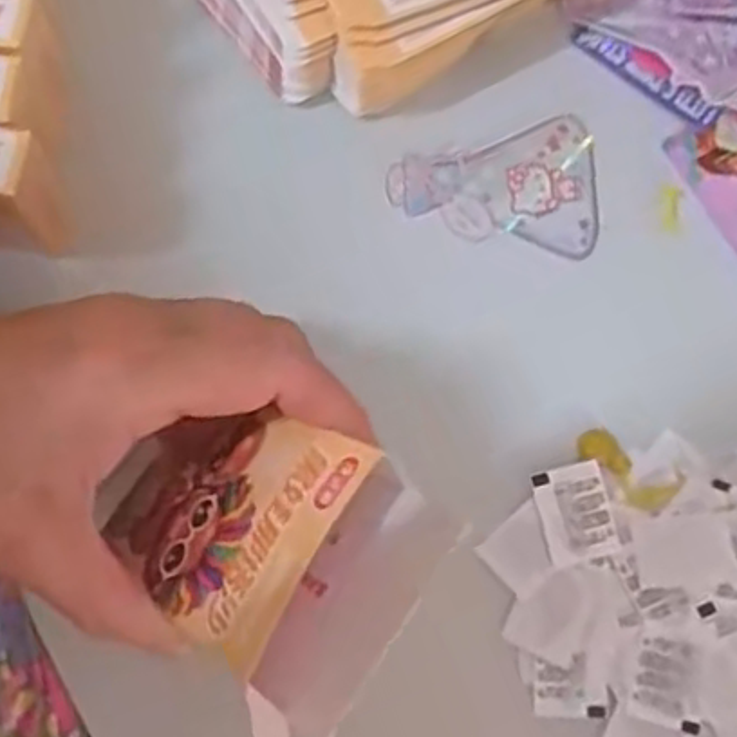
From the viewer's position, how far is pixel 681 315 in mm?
368

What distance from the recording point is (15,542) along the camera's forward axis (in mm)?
250

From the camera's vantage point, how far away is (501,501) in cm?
34.5

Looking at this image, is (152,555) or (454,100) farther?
(454,100)

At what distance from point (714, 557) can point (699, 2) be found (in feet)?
0.654

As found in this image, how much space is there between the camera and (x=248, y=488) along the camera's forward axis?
10.76 inches

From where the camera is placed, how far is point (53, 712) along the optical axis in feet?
1.028

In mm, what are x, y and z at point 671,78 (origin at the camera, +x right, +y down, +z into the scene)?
(110, -106, 380)

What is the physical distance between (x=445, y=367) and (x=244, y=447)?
0.300 ft

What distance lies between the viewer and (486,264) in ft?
1.189

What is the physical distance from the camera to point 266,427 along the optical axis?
0.285 meters

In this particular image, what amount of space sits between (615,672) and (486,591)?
48mm

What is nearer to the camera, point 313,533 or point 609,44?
point 313,533

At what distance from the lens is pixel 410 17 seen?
0.333m

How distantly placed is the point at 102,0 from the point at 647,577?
0.271 meters

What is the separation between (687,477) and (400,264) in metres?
0.122

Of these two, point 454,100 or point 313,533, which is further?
point 454,100

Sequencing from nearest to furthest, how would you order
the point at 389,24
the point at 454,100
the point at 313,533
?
the point at 313,533, the point at 389,24, the point at 454,100

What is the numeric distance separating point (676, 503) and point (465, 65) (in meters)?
0.174

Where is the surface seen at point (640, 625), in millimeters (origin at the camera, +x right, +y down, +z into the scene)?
(88, 84, 339)

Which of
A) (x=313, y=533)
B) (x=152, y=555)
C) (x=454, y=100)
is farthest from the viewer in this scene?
(x=454, y=100)

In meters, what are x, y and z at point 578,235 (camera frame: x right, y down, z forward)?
(0.075, -0.048, 0.370)

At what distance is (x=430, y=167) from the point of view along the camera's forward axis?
1.211 feet
